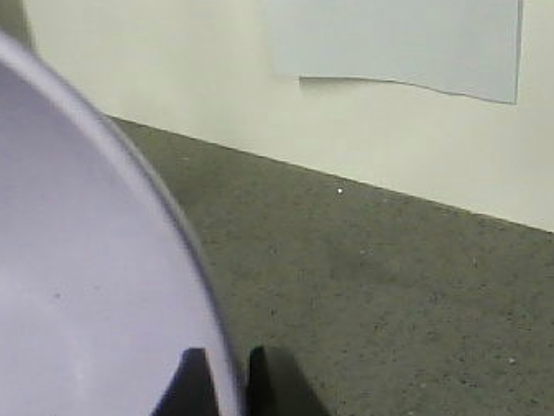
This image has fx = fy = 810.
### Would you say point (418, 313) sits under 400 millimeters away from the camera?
No

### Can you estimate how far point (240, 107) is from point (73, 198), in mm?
Roughly 677 millimeters in a straight line.

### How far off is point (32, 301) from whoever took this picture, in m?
Roughly 0.154 meters from the viewpoint.

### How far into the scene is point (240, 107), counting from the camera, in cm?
About 80.8 centimeters.

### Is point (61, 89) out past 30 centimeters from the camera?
No

